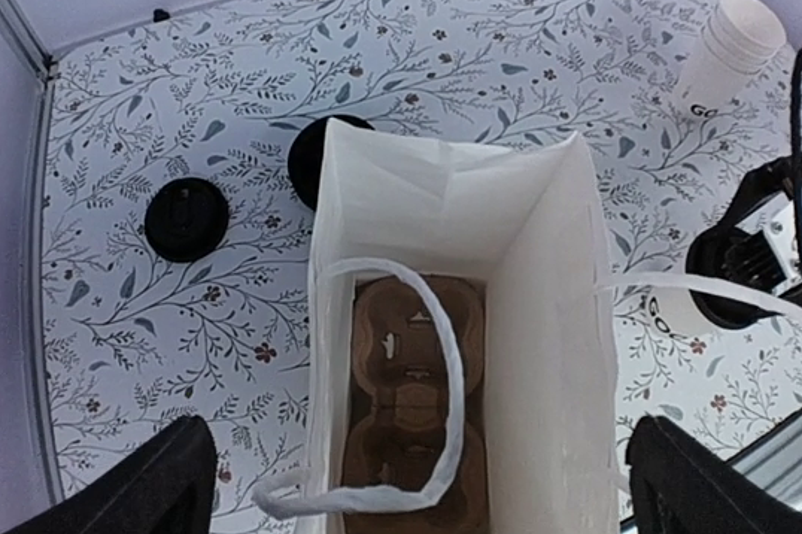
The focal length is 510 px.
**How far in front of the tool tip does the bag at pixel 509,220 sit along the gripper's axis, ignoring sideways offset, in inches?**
Still 7.6 inches.

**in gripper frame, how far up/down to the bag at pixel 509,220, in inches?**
Shift 2.0 inches down.

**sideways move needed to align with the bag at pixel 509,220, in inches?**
Around 2.0 inches right.

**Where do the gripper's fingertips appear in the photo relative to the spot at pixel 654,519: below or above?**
The gripper's fingertips appear above the spot at pixel 654,519 in the photo.

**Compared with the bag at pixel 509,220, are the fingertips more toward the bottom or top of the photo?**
The fingertips are closer to the bottom edge than the bag at pixel 509,220.

